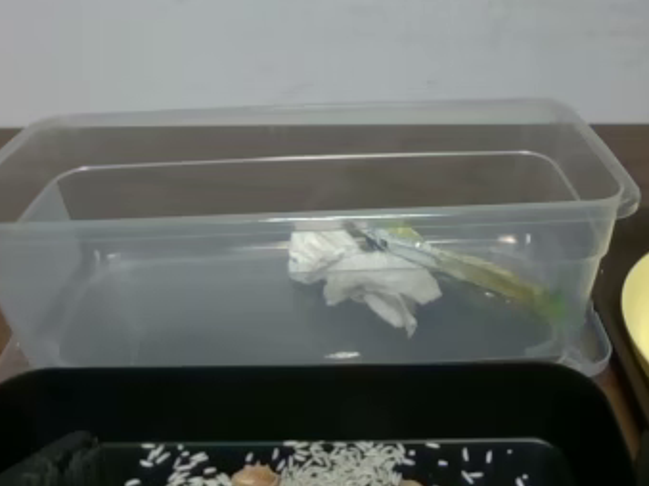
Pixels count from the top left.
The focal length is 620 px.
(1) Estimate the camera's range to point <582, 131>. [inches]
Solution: 12.4 inches
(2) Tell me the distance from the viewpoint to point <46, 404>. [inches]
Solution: 11.3 inches
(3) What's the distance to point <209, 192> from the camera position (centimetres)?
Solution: 39.7 centimetres
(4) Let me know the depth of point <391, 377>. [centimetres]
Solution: 27.2 centimetres
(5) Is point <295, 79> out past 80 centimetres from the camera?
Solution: no
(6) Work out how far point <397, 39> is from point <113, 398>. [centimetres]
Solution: 40.0 centimetres
